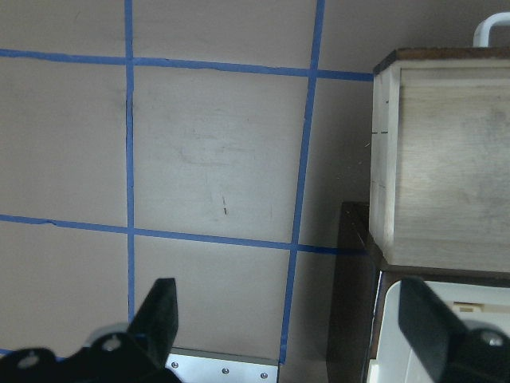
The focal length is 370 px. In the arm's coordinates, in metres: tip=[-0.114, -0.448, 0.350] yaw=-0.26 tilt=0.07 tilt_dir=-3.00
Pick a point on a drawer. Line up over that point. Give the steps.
Drawer: pixel (446, 159)
Where the gripper would land: (291, 158)
Error right in the picture ≈ 0.153 m
Error up in the picture ≈ 0.015 m
Picture right, in the arm's axes = (cos(yaw), sin(yaw)) = (cos(-0.26), sin(-0.26)) = (0.966, -0.257)
Picture up, in the arm's axes = (-sin(yaw), cos(yaw)) = (0.257, 0.966)
Move = error right · picture right + error up · picture up = 0.153 · (0.966, -0.257) + 0.015 · (0.257, 0.966) = (0.152, -0.025) m
Goal = tip + move = (-0.114, -0.448) + (0.152, -0.025) = (0.038, -0.473) m
Distance to move = √(0.152² + (-0.025)²) = 0.154 m
Lined up already (within 0.02 m)? 0.154 ≥ 0.02, so no
